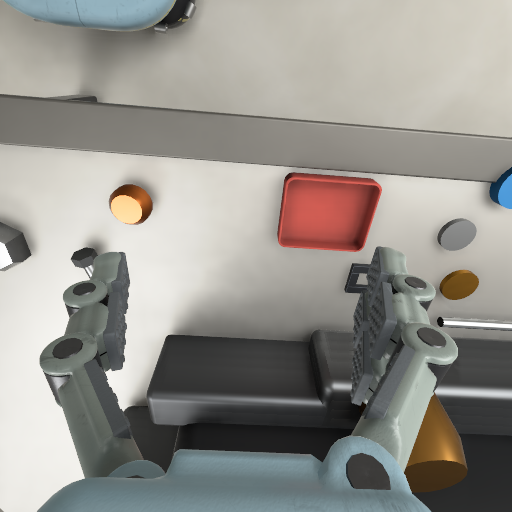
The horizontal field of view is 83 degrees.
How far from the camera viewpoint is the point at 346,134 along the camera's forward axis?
310 millimetres

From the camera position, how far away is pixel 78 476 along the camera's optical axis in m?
0.762

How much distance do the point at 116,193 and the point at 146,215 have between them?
0.132 ft

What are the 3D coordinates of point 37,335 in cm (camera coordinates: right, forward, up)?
(-36.7, 48.1, -13.3)

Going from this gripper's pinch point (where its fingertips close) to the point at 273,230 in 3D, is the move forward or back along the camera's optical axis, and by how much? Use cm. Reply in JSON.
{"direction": "forward", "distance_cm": 23.2}

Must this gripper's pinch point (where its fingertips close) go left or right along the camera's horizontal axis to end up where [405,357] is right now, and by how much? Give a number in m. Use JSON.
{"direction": "right", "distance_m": 0.045}

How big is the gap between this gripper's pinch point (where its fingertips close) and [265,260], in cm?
25.7

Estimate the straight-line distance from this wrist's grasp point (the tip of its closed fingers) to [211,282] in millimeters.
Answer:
285

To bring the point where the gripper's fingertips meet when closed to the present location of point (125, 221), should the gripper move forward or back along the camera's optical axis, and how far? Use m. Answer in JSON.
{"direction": "forward", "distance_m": 0.201}

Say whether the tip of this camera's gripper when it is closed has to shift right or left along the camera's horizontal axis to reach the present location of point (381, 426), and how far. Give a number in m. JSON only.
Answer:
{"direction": "right", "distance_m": 0.032}

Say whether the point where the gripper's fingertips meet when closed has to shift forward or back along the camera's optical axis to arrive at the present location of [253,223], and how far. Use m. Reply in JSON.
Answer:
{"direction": "forward", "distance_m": 0.226}

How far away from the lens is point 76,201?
0.356 metres

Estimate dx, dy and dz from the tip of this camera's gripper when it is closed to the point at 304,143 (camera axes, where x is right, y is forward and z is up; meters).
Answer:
(0.057, 0.170, 0.134)

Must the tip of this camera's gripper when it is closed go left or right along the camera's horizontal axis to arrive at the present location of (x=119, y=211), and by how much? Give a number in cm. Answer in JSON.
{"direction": "left", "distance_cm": 15.8}

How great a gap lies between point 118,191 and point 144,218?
41 millimetres

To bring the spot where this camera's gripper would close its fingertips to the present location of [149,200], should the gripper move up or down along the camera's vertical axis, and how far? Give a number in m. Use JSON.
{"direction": "up", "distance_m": 0.078}

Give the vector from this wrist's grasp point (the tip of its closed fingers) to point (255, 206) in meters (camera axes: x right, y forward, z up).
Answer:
(0.003, 0.214, 0.072)

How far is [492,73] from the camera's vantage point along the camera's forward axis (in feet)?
3.288

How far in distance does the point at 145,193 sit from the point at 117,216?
0.043 metres

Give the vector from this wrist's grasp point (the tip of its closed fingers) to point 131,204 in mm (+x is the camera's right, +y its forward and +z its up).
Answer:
(-141, 189, 70)
